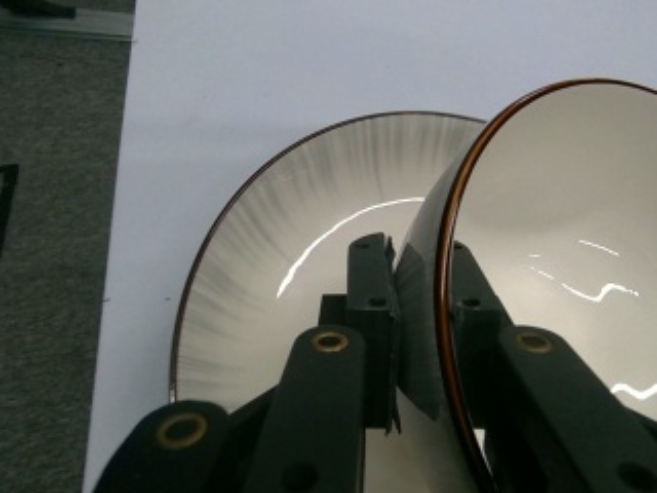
the plate at (x=274, y=278) depth estimate ... 15 cm
the point at (x=9, y=387) ↔ the plate at (x=274, y=278) distance ... 70 cm
camera depth of the point at (x=11, y=237) ... 76 cm
